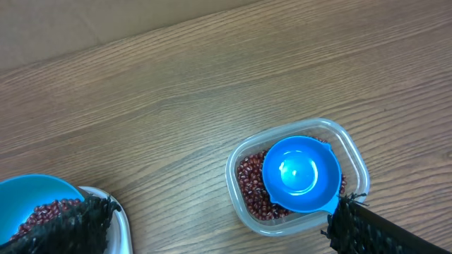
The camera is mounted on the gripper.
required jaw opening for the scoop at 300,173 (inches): 3.5
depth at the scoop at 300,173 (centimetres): 29.0
